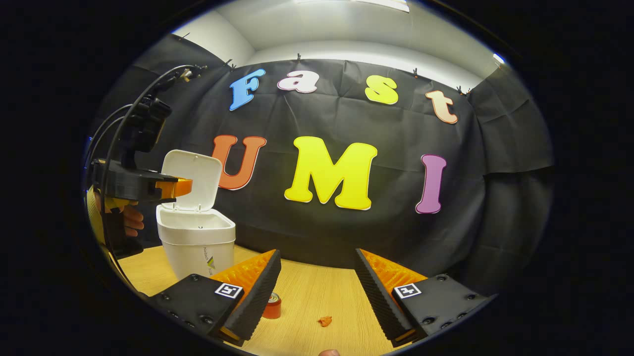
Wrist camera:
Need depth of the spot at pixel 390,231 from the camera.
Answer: The depth of the spot at pixel 390,231 is 65.1 cm.
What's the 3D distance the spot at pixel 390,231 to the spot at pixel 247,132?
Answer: Measured in 3D, the distance from the spot at pixel 390,231 to the spot at pixel 247,132 is 93.1 cm.
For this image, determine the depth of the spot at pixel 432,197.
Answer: The z-distance from the camera to the spot at pixel 432,197 is 63.6 cm.
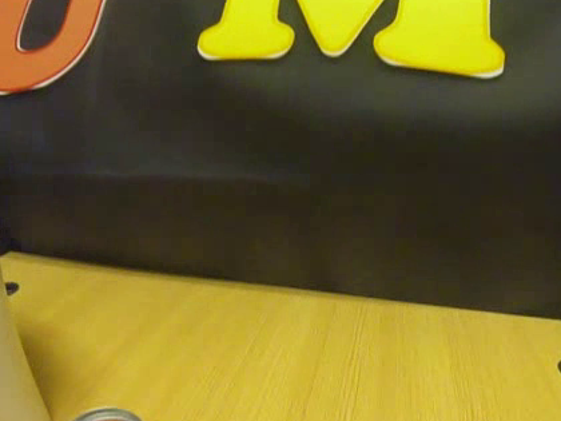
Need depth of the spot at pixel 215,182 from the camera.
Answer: The depth of the spot at pixel 215,182 is 58.8 cm.
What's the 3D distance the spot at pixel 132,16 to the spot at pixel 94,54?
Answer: Measured in 3D, the distance from the spot at pixel 132,16 to the spot at pixel 94,54 is 8.6 cm.
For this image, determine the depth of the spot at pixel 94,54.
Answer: The z-distance from the camera to the spot at pixel 94,54 is 58.3 cm.
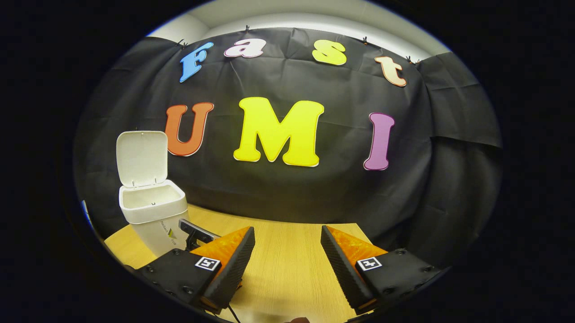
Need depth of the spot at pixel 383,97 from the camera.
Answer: The depth of the spot at pixel 383,97 is 59.1 cm.
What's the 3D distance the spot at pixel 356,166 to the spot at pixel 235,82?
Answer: Measured in 3D, the distance from the spot at pixel 356,166 to the spot at pixel 235,82 is 77.8 cm.
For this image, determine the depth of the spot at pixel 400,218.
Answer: The z-distance from the camera to the spot at pixel 400,218 is 72.3 cm.
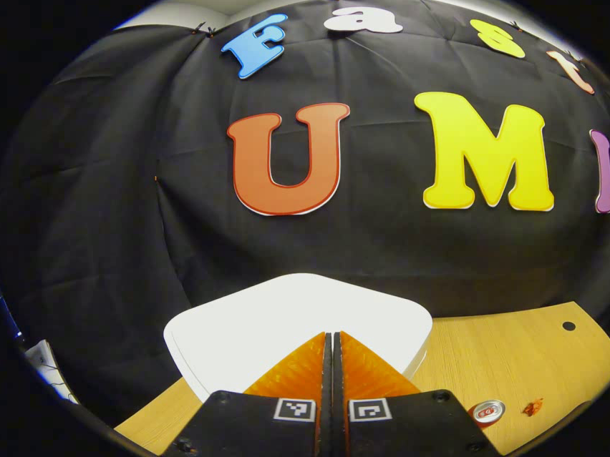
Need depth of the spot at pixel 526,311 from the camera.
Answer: The depth of the spot at pixel 526,311 is 37.2 cm.
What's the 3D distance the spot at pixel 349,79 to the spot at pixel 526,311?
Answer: Measured in 3D, the distance from the spot at pixel 349,79 to the spot at pixel 526,311 is 86.0 cm.
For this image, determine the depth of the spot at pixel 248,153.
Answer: The z-distance from the camera to the spot at pixel 248,153 is 49.8 cm.
